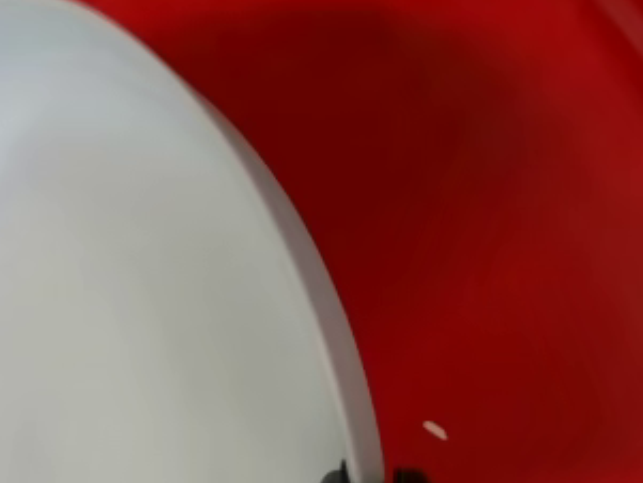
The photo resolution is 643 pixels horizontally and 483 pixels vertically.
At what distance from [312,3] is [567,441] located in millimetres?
127

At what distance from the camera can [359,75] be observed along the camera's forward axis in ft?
0.574

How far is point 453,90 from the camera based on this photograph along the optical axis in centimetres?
17.2

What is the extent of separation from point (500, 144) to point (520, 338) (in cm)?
4.8

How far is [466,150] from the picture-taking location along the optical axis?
17.1 cm

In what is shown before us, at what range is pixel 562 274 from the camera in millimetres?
167

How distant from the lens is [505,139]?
0.170 metres

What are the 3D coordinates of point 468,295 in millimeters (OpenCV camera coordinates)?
(37, 14, 170)

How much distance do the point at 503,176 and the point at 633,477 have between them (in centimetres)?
8.1

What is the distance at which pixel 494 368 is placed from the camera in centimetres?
16.8

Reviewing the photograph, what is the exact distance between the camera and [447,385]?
0.555ft

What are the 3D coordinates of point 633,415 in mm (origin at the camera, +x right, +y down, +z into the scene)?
(77, 43, 164)

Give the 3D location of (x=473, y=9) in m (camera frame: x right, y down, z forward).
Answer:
(0.038, -0.058, 0.172)

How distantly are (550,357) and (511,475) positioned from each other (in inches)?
1.21

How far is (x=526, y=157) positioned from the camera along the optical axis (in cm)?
16.9

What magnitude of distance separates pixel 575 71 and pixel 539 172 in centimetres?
2.7

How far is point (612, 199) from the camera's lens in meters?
0.166

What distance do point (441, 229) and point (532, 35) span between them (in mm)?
54
